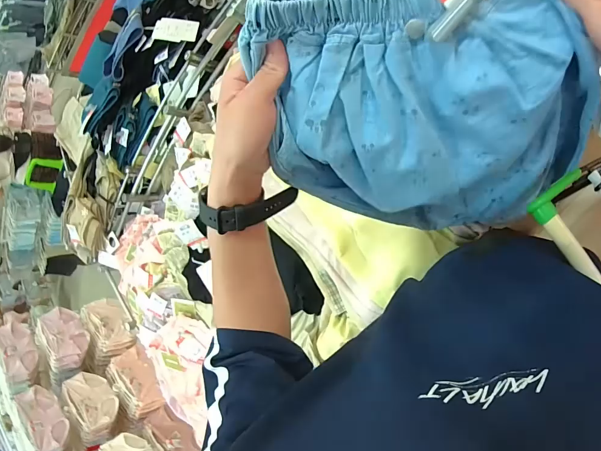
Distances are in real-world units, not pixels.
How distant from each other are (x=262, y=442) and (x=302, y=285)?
0.501 meters

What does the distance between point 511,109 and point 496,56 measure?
0.055 m

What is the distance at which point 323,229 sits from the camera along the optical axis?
0.702 metres

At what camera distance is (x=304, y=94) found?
0.268 meters

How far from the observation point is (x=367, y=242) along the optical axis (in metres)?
0.612

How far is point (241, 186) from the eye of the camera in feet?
1.014

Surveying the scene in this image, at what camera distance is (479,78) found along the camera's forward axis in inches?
9.97

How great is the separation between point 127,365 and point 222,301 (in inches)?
78.95

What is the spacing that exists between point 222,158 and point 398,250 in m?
0.353

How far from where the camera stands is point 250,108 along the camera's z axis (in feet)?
0.871

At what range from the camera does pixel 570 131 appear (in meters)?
0.384

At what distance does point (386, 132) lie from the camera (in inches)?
11.41

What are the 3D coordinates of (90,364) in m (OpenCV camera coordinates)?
(-1.529, 0.859, 2.167)

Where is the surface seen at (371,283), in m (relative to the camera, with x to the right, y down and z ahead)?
(0.114, 0.093, 0.585)

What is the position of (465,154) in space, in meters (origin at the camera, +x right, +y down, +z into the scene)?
(0.151, -0.070, 0.322)

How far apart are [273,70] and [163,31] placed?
80.0 centimetres

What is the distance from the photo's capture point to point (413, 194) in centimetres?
34.6
